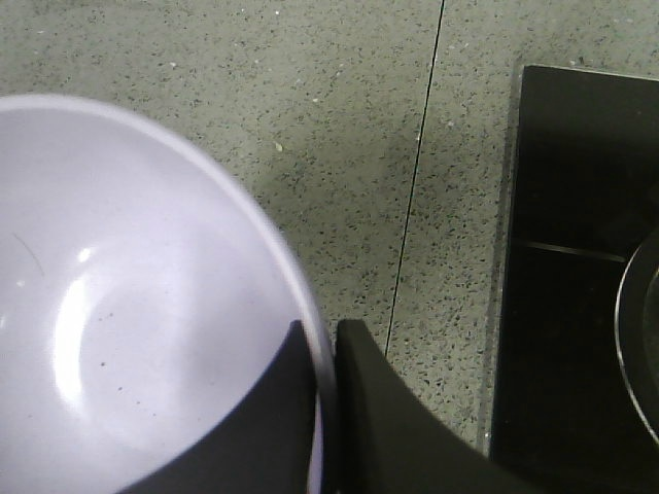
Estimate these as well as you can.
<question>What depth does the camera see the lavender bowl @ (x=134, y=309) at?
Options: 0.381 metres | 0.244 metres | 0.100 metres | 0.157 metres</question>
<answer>0.157 metres</answer>
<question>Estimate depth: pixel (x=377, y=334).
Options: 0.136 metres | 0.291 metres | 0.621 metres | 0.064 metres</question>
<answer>0.291 metres</answer>
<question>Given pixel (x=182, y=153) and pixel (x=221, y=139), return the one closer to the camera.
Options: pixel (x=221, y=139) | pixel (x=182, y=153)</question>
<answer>pixel (x=182, y=153)</answer>
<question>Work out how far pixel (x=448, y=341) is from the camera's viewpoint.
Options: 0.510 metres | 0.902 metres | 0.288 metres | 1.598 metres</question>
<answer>0.288 metres</answer>
